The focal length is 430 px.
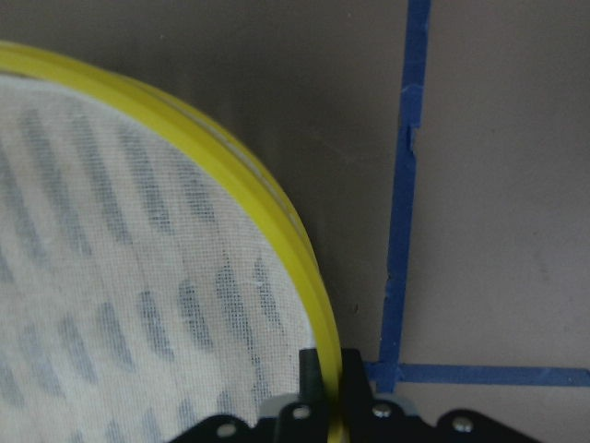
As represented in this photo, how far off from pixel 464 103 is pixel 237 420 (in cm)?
15.9

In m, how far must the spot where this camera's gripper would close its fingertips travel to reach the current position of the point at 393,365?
0.063

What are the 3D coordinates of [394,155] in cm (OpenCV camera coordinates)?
(4.4, -3.0, 19.4)

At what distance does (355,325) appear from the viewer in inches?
8.13

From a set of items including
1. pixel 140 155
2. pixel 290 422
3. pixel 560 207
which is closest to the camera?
pixel 290 422

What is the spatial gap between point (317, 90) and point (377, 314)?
0.353 feet

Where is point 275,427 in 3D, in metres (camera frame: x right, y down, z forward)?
(-0.006, 0.053, 0.109)

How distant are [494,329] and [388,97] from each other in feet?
0.403

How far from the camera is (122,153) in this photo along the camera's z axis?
0.155 m

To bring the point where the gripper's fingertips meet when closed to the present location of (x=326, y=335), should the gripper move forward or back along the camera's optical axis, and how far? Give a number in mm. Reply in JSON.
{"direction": "back", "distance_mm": 31}

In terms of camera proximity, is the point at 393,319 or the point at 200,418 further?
the point at 393,319

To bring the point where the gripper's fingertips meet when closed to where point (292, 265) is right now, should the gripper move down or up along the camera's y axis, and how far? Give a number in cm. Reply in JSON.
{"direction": "up", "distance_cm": 4.5}

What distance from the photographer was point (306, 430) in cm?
10.6

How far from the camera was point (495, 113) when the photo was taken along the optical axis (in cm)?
19.2

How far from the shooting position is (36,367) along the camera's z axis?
17.3 cm

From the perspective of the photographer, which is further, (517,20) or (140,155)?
(517,20)

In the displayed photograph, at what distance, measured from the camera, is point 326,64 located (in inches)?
7.36

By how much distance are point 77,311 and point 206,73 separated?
11.2cm

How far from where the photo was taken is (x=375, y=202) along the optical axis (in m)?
0.197

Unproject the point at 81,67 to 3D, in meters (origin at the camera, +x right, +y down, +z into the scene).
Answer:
(-0.060, -0.043, 0.118)

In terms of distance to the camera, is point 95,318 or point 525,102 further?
point 525,102

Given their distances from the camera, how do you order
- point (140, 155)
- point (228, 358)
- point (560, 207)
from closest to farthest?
point (140, 155), point (228, 358), point (560, 207)

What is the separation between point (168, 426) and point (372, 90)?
0.552ft

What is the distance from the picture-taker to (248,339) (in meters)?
0.174

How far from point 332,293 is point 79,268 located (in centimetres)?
10.9

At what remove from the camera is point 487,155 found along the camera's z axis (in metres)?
0.195

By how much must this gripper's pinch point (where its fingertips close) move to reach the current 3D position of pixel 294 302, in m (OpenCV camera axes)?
(-0.013, -0.026, 0.007)
